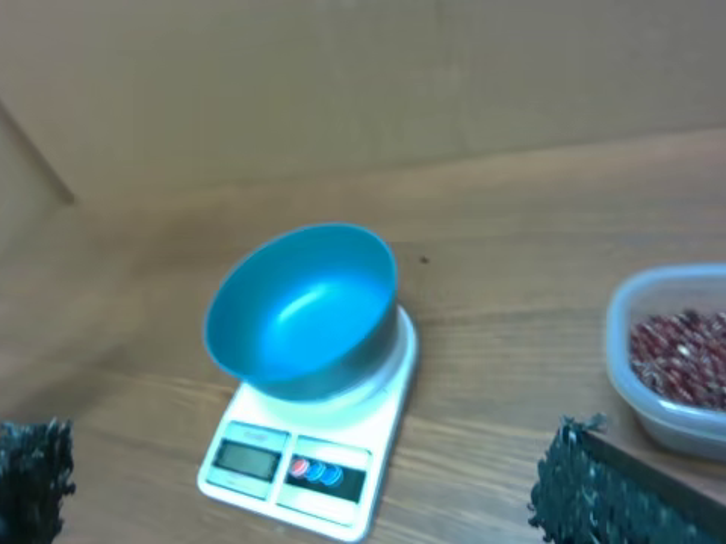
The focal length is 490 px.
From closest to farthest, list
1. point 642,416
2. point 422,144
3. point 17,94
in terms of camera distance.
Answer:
1. point 642,416
2. point 422,144
3. point 17,94

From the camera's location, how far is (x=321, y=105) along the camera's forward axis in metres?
0.653

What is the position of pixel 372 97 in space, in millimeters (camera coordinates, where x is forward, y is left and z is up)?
(625, -11, 221)

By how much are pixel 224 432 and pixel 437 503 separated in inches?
7.35

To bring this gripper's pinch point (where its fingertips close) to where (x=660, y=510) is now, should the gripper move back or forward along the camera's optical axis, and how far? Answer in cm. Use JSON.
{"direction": "back", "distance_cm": 2.4}

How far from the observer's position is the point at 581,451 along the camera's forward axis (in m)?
0.089

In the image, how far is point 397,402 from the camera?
0.389 meters

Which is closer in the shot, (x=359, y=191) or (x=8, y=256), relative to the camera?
(x=359, y=191)

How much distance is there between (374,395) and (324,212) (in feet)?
1.056

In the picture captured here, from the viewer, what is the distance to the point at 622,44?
51.3 cm

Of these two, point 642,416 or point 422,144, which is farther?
point 422,144

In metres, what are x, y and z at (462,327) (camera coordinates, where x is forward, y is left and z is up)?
(0.451, -0.087, -0.049)

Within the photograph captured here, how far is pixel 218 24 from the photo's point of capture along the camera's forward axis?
1.995 ft

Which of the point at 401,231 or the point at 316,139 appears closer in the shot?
the point at 401,231

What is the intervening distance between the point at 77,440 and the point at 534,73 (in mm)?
632

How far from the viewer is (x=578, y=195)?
1.738 ft

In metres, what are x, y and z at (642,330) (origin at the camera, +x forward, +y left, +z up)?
(0.351, -0.187, -0.039)

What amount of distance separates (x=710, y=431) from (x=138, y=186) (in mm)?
881

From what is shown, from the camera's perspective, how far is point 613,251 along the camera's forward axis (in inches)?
18.22

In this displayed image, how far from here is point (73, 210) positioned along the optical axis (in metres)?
0.963

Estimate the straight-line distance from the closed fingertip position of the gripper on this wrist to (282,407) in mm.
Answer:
329

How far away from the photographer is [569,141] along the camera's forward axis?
598 mm

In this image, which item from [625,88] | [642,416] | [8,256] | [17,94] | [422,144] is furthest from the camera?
[8,256]

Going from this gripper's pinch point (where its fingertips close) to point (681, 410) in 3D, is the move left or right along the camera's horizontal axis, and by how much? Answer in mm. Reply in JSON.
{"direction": "right", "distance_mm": 178}

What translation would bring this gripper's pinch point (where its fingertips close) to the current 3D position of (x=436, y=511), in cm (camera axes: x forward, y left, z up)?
(24.8, -6.0, -13.0)

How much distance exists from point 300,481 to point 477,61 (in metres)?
0.472

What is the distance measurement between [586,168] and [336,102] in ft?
1.017
